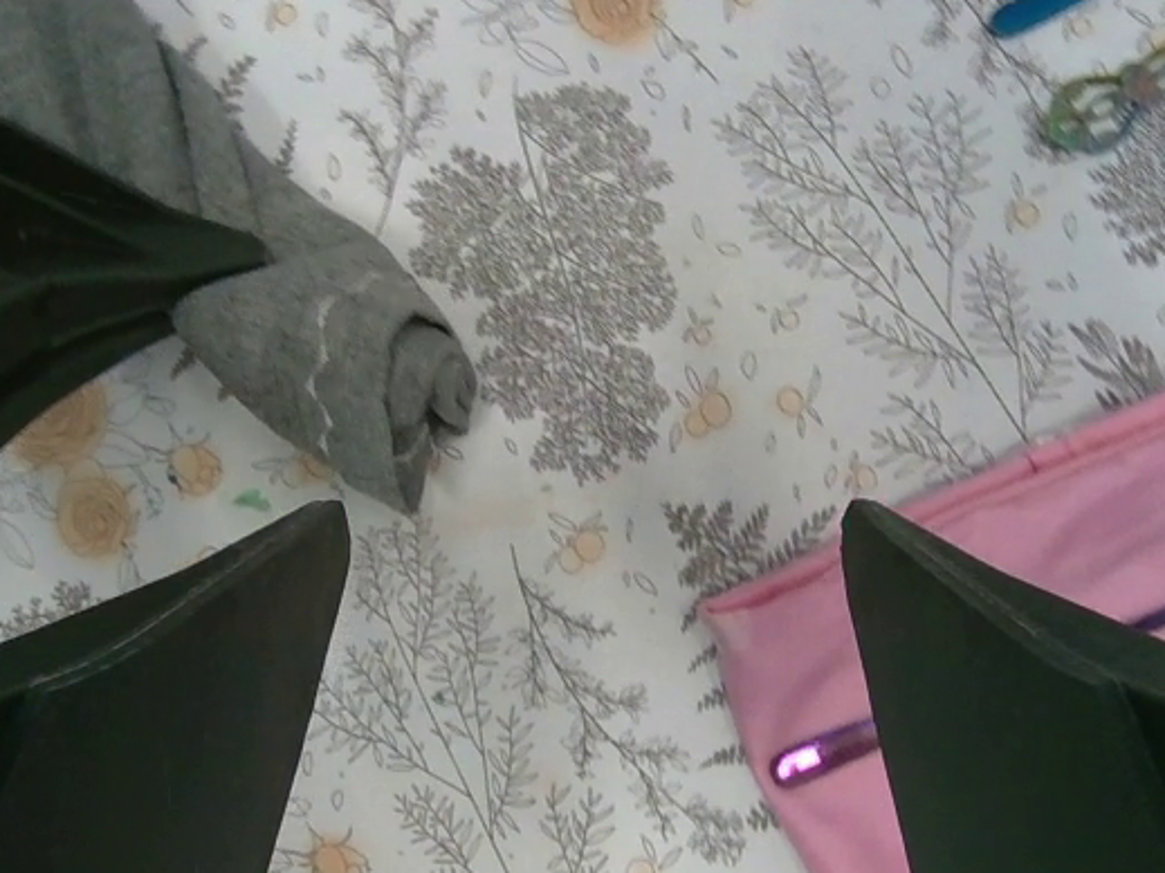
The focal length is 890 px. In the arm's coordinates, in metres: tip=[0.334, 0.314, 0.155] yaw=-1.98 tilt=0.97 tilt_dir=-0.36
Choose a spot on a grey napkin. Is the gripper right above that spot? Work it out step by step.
Grey napkin: at (326, 342)
Where the gripper would land: (627, 511)
Offset right in the picture ≈ -0.075 m
Offset up in the picture ≈ 0.044 m
Picture right, in the arm's axes = (cos(yaw), sin(yaw)) = (cos(-1.98), sin(-1.98)) = (-0.398, -0.917)
Picture up, in the arm's axes = (-sin(yaw), cos(yaw)) = (0.917, -0.398)
Move = offset right × picture right + offset up × picture up = -0.075 × (-0.398, -0.917) + 0.044 × (0.917, -0.398) = (0.070, 0.051) m
Goal = tip + move = (0.334, 0.314) + (0.070, 0.051) = (0.404, 0.365) m
Length of the move = √(0.070² + 0.051²) = 0.087 m
Lined up (within 0.02 m)? 0.087 ≥ 0.02, so no
